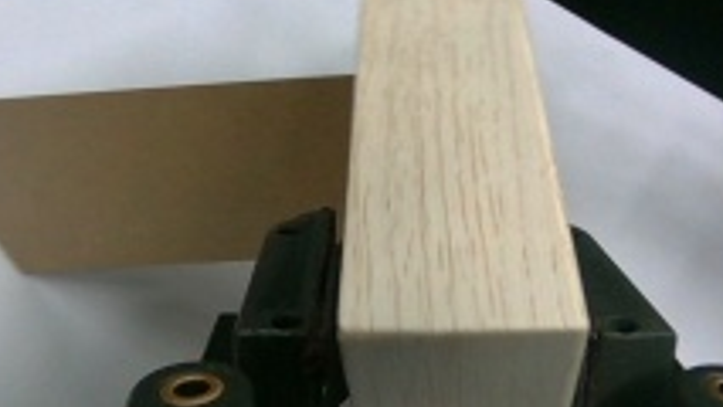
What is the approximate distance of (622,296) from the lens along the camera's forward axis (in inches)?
3.27

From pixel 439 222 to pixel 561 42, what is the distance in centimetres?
45.9

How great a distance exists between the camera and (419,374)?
68 millimetres

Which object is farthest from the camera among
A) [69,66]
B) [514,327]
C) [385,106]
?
[69,66]

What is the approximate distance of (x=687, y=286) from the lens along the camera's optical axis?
36.4 cm

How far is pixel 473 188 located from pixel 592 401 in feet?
0.08

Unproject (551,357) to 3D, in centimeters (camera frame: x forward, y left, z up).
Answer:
(6.5, -1.7, -1.4)

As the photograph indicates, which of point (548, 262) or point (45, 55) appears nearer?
point (548, 262)

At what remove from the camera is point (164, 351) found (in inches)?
10.11

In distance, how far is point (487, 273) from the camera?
0.07 m

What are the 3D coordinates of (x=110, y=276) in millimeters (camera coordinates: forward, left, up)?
(271, 93, -27)

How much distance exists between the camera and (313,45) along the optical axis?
16.16 inches

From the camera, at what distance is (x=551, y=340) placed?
6.4 cm

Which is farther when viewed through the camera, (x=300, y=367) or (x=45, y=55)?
(x=45, y=55)

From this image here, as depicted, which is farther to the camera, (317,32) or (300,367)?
(317,32)

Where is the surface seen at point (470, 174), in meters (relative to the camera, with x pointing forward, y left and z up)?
(0.077, -0.011, 0.003)

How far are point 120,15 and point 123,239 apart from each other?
183 mm

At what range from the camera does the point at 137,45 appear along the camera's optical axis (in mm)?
369

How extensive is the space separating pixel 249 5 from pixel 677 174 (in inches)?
10.40

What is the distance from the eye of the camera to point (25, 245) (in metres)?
0.25

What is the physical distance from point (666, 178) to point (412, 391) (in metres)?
0.40

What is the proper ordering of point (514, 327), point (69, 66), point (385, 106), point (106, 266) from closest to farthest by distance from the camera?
point (514, 327) < point (385, 106) < point (106, 266) < point (69, 66)
